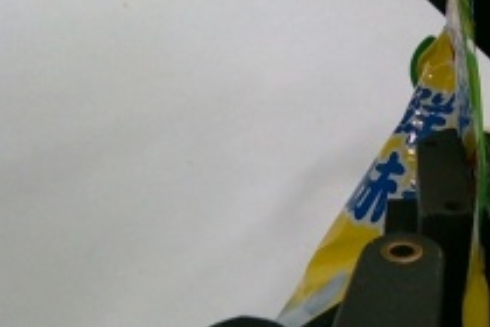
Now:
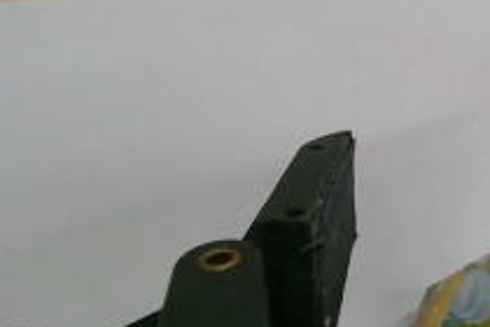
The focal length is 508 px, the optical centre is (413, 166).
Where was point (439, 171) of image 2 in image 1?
[118, 315]
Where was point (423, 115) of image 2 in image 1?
[81, 225]
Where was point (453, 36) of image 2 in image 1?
[131, 72]
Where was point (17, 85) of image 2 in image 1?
out of view
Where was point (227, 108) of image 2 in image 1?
out of view
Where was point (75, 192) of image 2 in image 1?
out of view
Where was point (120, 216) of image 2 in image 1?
out of view
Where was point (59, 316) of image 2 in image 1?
out of view
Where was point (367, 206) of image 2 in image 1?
out of view
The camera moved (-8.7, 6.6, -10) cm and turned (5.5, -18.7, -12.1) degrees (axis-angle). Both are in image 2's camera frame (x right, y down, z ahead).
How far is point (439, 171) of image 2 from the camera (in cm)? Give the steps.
Match in image 1: (118, 315)
Lens distortion: small
Without the rotation = (118, 315) rotated by (-5.5, 18.7, 12.1) degrees = (279, 304)
Shift in x = 279 - 439 = -160 px
Pixels from centre = 279 - 413 = -134 px
Depth = (focal length × move right - pixels from centre × move ahead) / shift = (508 × (-8.7) - (-134) × (-10)) / (-160) = (-4419.6 - 1340) / (-160) = -5759.6 / (-160) = 36.0 cm
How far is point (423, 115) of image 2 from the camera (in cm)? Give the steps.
Match in image 1: (81, 225)
Lens distortion: small
Without the rotation = (81, 225) rotated by (-5.5, 18.7, 12.1) degrees = (270, 217)
Shift in x = 270 - 423 = -153 px
Pixels from centre = 270 - 413 = -143 px
Depth = (focal length × move right - pixels from centre × move ahead) / shift = (508 × (-8.7) - (-143) × (-10)) / (-153) = (-4419.6 - 1430) / (-153) = -5849.6 / (-153) = 38.2 cm
